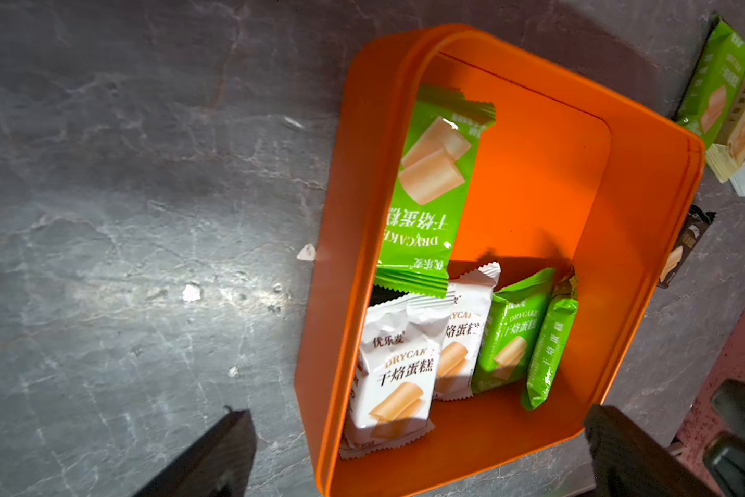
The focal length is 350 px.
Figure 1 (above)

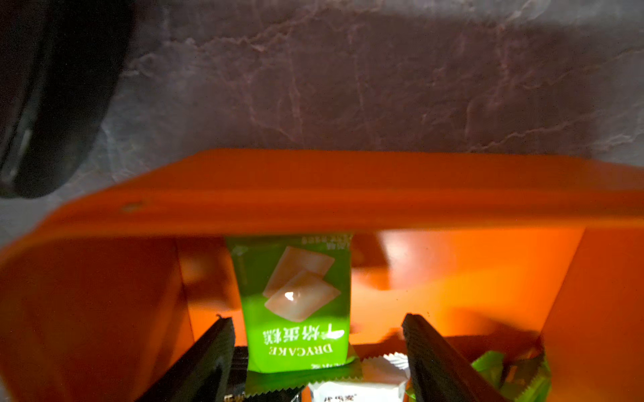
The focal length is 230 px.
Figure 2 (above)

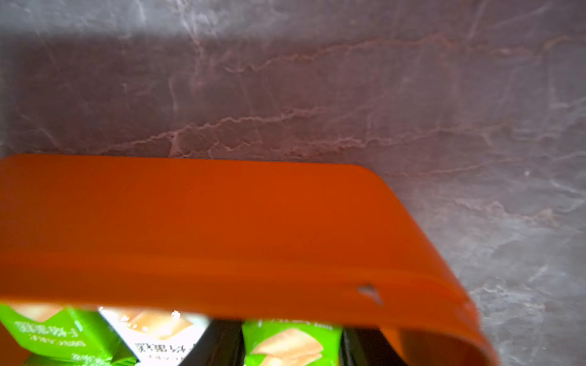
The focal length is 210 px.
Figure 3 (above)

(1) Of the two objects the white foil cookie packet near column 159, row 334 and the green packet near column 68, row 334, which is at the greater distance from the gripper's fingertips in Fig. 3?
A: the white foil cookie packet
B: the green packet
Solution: B
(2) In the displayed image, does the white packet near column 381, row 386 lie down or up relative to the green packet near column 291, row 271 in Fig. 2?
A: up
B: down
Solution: B
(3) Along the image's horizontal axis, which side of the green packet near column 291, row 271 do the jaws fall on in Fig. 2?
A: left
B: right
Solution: B
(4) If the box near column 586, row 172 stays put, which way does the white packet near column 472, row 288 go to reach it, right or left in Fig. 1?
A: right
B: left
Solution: A
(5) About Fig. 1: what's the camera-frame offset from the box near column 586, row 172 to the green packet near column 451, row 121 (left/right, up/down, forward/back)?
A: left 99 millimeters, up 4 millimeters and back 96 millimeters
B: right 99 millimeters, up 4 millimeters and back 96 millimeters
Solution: A
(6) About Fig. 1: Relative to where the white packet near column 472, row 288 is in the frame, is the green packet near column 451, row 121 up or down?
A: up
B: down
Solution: A
